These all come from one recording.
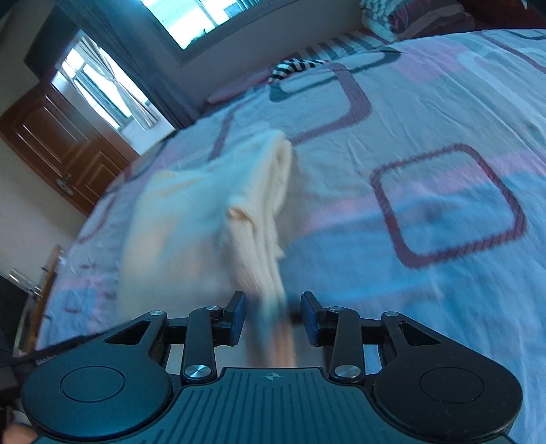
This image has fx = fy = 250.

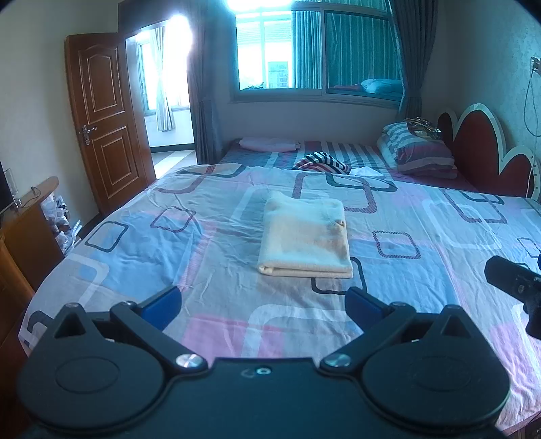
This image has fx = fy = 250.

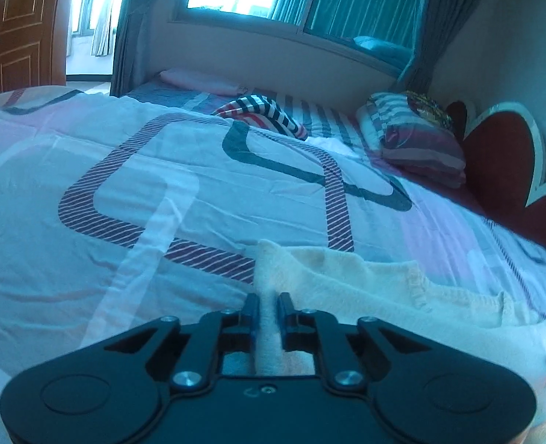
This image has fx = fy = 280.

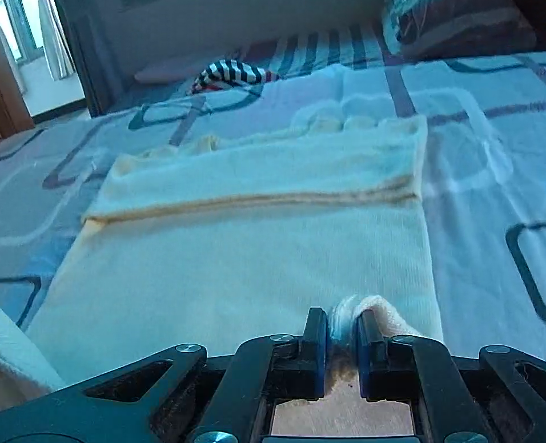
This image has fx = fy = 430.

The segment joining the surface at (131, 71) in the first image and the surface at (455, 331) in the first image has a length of 223.2 centimetres.
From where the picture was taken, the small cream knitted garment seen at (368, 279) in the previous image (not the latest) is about 19.9 centimetres away.
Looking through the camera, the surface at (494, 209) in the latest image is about 33.7 centimetres away.
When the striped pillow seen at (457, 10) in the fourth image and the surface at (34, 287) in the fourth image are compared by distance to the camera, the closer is the surface at (34, 287) in the fourth image.
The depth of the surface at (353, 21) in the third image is 191.6 centimetres.
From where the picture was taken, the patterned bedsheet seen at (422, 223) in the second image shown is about 60.4 centimetres away.
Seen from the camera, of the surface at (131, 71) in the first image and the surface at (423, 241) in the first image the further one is the surface at (131, 71) in the first image.
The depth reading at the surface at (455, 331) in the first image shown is 10.9 centimetres.
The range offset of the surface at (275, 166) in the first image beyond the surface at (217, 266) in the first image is 4.6 centimetres.
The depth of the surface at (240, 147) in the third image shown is 31.3 centimetres.
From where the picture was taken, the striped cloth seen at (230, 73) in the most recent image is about 117.5 centimetres away.
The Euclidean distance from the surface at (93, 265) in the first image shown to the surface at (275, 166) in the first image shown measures 39.5 centimetres.
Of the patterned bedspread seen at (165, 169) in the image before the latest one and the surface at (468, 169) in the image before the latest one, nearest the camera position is the patterned bedspread seen at (165, 169) in the image before the latest one.
